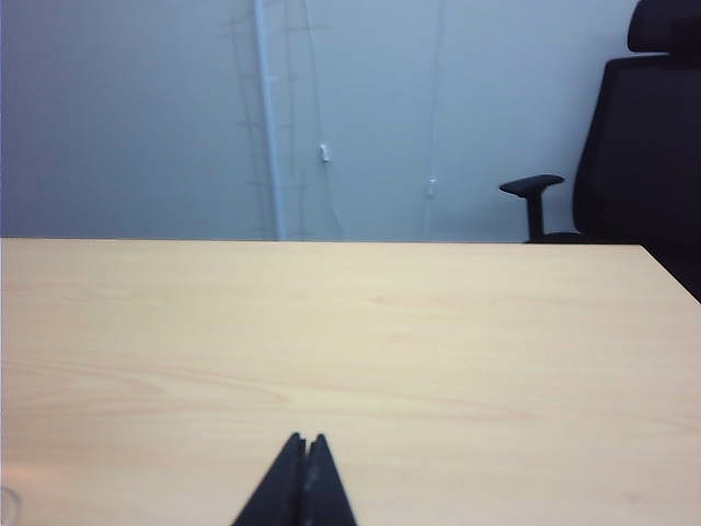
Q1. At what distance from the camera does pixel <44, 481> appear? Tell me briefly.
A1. Depth: 0.35 meters.

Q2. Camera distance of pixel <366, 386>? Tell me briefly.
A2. 0.44 meters.

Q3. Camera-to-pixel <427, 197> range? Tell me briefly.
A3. Estimated at 1.93 meters.

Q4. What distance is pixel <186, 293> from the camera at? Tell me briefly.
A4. Estimated at 0.64 meters.

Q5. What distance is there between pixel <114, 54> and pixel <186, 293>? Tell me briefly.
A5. Around 1.64 meters.

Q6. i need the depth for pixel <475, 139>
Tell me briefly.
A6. Estimated at 1.84 meters.

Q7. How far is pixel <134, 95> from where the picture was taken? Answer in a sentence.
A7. The camera is 1.93 meters from pixel <134, 95>.

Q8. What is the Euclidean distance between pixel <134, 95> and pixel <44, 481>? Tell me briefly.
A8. About 1.88 meters.

